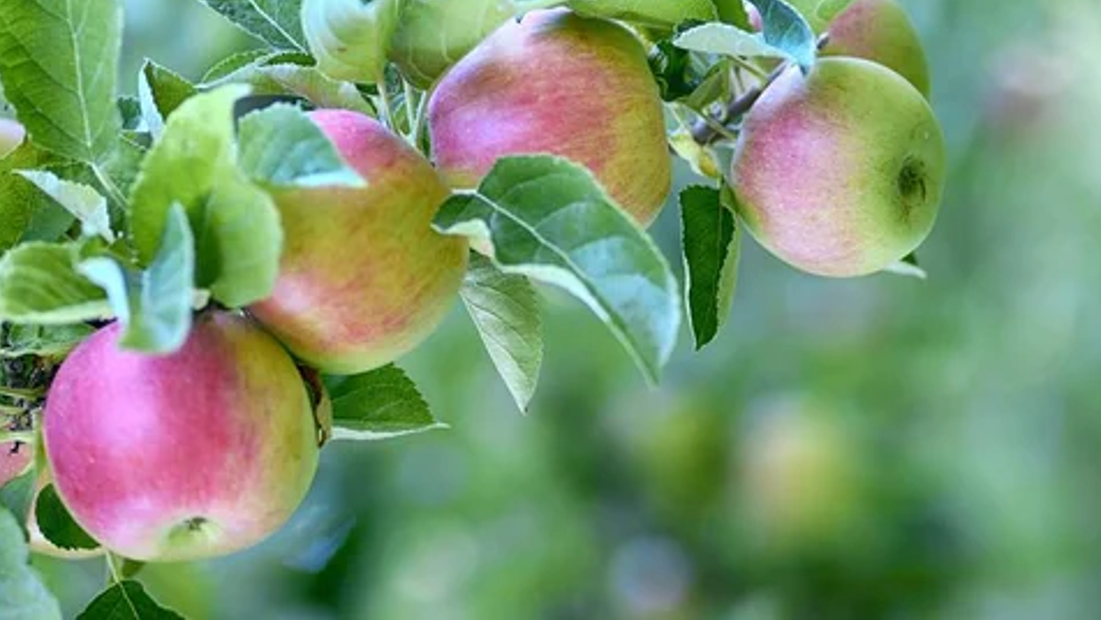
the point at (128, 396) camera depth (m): 0.595
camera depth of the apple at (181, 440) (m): 0.596
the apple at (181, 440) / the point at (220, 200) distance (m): 0.067
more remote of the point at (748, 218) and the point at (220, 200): point at (748, 218)
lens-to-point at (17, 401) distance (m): 0.656
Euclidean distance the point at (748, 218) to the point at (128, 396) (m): 0.199
